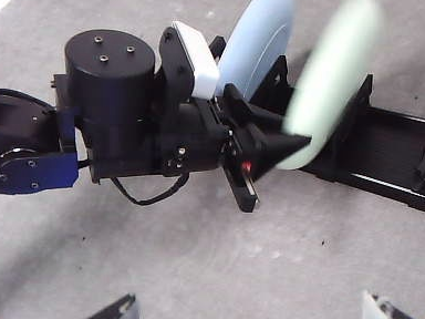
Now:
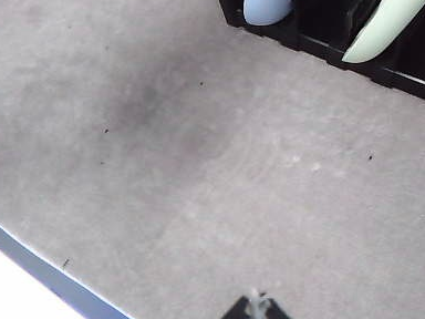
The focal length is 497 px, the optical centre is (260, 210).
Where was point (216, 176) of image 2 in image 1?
[187, 271]
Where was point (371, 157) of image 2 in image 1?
[323, 242]
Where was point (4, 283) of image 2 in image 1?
out of view
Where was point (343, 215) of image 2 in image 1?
[304, 296]
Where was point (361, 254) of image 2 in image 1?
out of view
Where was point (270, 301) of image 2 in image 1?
on the gripper
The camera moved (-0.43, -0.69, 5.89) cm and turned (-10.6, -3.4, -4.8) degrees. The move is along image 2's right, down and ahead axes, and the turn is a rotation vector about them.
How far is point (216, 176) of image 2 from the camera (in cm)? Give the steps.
Match in image 1: (187, 271)
Lens distortion: small
Without the rotation = (187, 271) rotated by (10.6, 3.4, 4.8) degrees = (216, 174)
Disparity in y = 174 − 176 = -2 px, too small to triangulate
Estimated depth ≈ 52.5 cm
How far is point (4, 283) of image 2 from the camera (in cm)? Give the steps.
Match in image 1: out of view, so can't triangulate
Estimated depth ≈ 52.8 cm
